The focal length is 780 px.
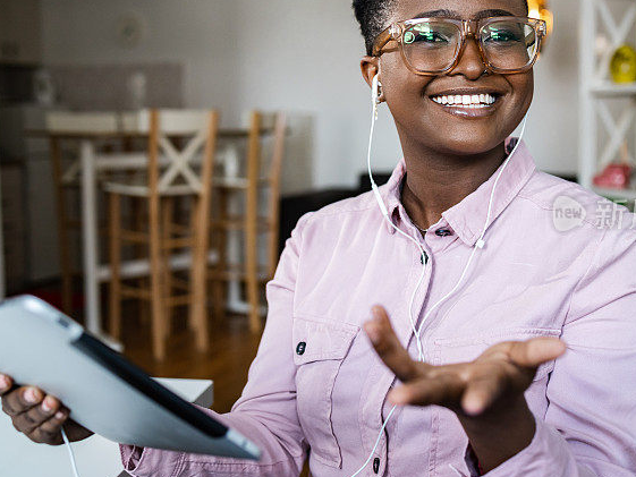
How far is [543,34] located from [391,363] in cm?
60

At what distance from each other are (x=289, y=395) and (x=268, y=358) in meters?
0.06

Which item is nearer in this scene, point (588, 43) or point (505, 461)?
point (505, 461)

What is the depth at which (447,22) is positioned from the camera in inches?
36.2

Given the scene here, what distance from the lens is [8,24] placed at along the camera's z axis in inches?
220

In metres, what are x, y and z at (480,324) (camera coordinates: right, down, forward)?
(0.19, 0.10, 0.93)

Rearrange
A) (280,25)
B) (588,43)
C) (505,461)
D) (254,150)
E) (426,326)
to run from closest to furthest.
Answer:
(505,461)
(426,326)
(588,43)
(254,150)
(280,25)

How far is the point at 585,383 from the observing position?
828mm

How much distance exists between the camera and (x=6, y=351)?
0.69 meters

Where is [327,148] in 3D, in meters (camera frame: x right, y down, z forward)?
(0.06, -0.60, 5.24)

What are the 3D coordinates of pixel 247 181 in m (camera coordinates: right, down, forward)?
(-0.36, -0.29, 4.04)

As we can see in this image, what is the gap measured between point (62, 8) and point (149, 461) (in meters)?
5.62

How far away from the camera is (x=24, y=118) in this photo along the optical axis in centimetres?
548

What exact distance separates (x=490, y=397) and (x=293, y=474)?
601 mm

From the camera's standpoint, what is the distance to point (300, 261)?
3.65ft

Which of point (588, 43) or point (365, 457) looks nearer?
point (365, 457)

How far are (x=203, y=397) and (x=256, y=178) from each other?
2.97 m

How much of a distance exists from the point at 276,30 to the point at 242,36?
0.26 metres

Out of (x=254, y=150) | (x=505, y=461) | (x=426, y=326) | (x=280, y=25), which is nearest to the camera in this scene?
(x=505, y=461)

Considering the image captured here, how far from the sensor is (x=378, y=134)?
195 inches

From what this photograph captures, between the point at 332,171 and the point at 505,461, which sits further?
the point at 332,171

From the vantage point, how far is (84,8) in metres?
5.79

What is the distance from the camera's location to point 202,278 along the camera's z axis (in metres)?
3.83
